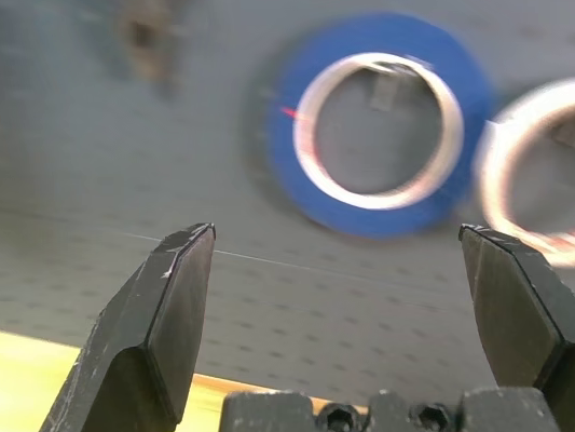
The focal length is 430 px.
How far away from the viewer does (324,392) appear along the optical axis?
13.12 inches

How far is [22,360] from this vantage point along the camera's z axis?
35.0cm

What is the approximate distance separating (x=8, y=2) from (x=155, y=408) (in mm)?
251

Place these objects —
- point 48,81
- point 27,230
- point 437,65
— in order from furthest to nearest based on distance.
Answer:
1. point 27,230
2. point 48,81
3. point 437,65

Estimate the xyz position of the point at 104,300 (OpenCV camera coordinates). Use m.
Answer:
(-0.139, 0.064, 0.331)

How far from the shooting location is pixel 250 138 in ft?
0.818

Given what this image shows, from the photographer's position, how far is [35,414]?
1.017ft

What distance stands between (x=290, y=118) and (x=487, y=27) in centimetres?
10.5

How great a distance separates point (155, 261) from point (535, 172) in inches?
8.35

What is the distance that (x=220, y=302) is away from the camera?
310mm

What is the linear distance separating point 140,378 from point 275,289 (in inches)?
8.53

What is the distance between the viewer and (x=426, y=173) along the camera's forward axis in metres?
0.232

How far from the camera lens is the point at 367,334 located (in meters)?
0.300

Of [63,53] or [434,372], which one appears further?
[434,372]

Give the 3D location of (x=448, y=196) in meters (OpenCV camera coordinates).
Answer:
(0.088, -0.011, 0.230)

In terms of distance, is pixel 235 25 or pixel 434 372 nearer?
pixel 235 25

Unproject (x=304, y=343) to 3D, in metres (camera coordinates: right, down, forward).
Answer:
(0.013, 0.093, 0.314)

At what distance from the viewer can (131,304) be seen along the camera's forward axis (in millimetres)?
88

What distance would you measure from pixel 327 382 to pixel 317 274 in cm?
10.0

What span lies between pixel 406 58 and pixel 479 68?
3.6 cm

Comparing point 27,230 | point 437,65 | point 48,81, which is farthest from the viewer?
point 27,230

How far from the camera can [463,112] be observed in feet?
0.691

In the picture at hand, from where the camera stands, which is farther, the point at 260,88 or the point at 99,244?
the point at 99,244
